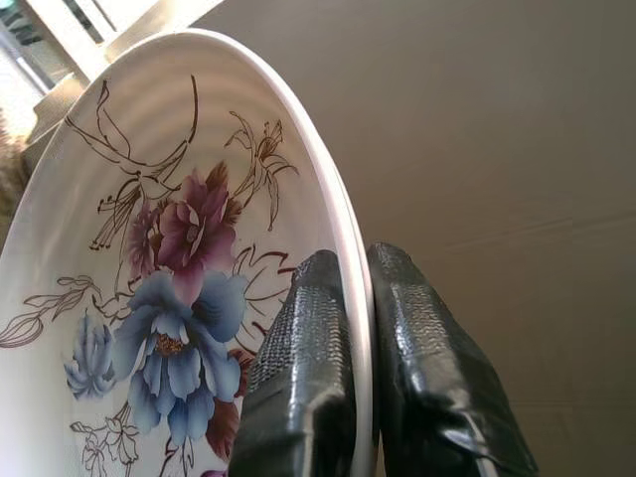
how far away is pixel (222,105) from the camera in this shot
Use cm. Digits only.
13
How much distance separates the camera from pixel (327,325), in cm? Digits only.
6
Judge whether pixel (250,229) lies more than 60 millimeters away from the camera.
yes
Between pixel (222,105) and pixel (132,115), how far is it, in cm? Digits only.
5
